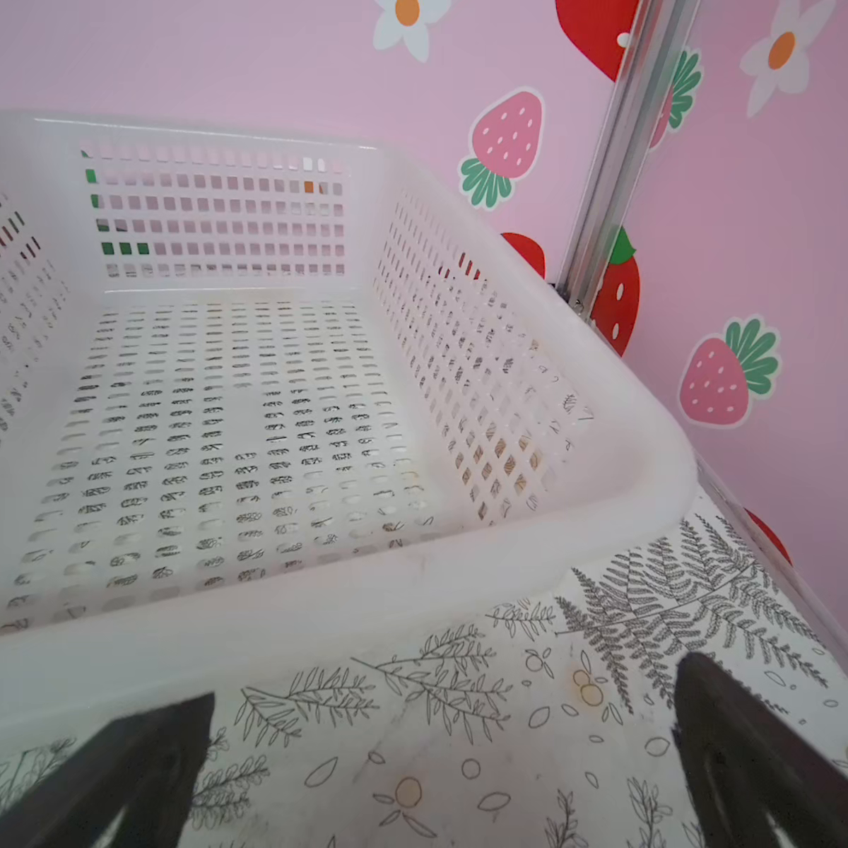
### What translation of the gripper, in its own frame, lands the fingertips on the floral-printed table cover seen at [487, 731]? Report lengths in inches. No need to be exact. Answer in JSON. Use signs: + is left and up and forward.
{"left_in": -1, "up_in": -3, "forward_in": 2}

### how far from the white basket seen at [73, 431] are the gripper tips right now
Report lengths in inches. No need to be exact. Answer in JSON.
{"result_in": 10}

